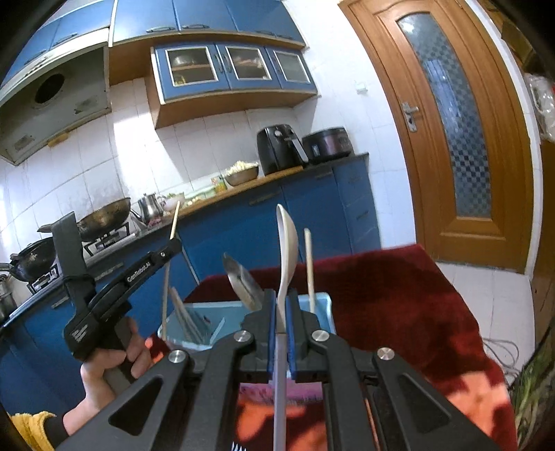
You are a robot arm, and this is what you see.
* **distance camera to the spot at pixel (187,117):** 102 centimeters.
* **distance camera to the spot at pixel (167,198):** 85 centimeters.
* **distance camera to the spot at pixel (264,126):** 139 centimeters.
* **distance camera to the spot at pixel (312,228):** 103 centimeters.
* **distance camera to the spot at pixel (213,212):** 72 centimeters.
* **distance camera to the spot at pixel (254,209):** 82 centimeters.
